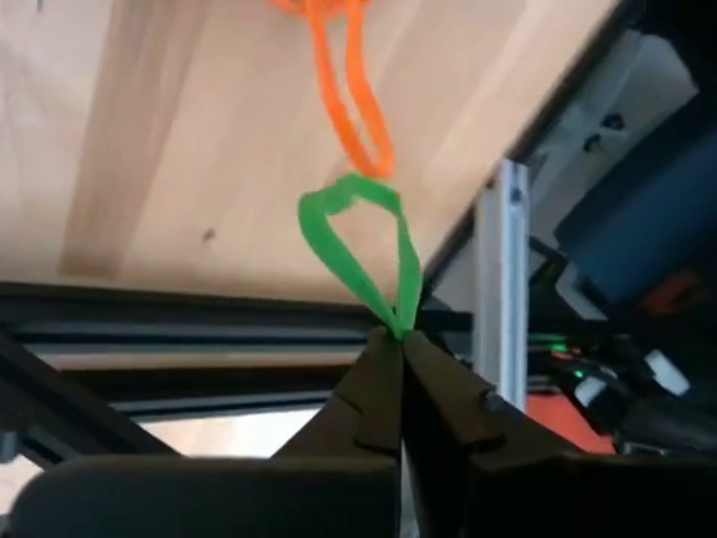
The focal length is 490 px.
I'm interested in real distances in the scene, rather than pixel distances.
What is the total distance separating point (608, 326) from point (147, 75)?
0.434 meters

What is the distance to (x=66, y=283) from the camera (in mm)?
197

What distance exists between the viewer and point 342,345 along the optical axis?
0.278 meters

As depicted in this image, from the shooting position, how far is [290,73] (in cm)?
17.2

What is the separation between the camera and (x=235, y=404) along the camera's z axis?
0.270m

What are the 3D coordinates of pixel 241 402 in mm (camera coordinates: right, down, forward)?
(-66, 75, 271)

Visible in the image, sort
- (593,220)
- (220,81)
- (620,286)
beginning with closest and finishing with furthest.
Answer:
1. (220,81)
2. (593,220)
3. (620,286)

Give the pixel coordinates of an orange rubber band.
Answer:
[351, 90]

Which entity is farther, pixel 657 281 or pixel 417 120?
pixel 657 281

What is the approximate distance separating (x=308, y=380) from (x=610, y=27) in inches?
9.32

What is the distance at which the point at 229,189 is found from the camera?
0.197 m

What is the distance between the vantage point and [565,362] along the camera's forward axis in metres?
0.420

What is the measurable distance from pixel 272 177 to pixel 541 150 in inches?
5.55

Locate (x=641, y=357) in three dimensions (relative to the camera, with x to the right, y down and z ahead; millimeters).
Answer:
(247, 78, 423)

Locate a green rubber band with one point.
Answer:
(363, 254)

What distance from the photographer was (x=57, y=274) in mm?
192

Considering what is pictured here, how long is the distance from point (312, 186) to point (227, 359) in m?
0.112

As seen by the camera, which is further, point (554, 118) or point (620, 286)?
point (620, 286)

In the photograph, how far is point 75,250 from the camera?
0.188 m
